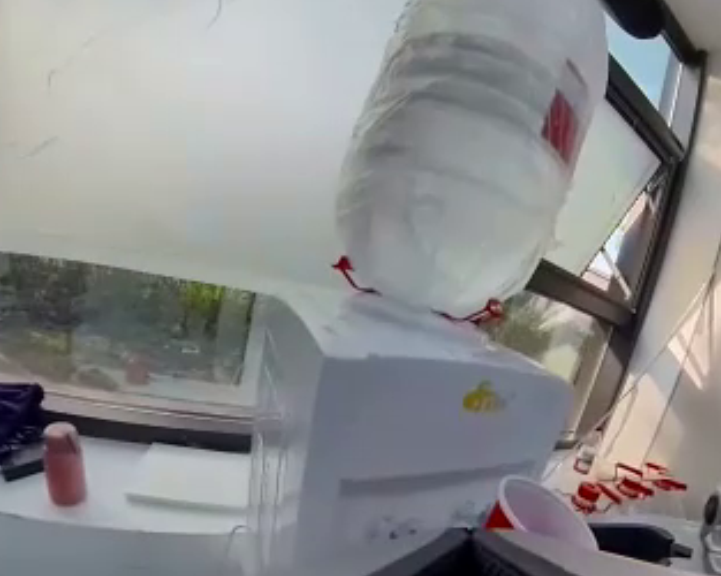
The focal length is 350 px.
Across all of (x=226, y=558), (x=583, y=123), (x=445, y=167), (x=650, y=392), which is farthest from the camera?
(x=650, y=392)

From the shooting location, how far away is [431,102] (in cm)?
29.8

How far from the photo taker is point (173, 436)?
0.790 meters

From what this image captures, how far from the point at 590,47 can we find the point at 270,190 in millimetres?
710

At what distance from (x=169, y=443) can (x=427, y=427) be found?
30.63 inches

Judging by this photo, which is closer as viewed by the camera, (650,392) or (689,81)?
(650,392)

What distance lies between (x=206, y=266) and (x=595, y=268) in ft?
4.747

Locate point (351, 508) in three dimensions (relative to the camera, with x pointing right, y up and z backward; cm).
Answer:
(-1.9, -19.6, -28.3)

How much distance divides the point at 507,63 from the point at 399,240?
7.58 inches

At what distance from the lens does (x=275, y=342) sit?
15.78 inches

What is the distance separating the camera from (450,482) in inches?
12.70

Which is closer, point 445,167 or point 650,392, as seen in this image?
point 445,167

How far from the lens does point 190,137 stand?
0.795 meters

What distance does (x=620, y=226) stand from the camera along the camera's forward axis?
1304 mm

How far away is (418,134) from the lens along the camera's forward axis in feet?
0.987

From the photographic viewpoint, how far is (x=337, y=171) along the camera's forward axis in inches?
34.92

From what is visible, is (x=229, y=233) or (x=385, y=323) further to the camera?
(x=229, y=233)

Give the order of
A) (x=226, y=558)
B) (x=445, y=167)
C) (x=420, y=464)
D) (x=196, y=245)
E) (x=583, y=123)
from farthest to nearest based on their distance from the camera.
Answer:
(x=196, y=245) → (x=226, y=558) → (x=583, y=123) → (x=445, y=167) → (x=420, y=464)

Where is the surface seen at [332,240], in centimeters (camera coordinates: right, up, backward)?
(-7.0, 11.8, -91.3)

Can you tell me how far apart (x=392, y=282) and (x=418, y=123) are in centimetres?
14.6

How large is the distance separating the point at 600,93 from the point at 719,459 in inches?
53.11

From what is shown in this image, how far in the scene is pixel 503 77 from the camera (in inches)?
11.14

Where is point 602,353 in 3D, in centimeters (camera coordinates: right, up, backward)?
(111.0, -27.9, -132.9)
